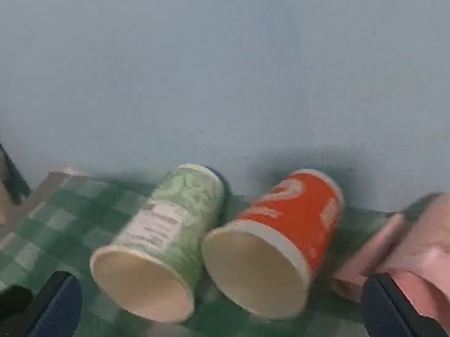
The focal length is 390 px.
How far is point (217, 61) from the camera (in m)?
0.315
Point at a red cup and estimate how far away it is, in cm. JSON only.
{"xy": [277, 248], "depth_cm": 24.3}
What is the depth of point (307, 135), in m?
0.326
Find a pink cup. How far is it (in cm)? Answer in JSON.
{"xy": [445, 248], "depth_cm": 21.3}
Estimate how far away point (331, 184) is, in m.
0.313
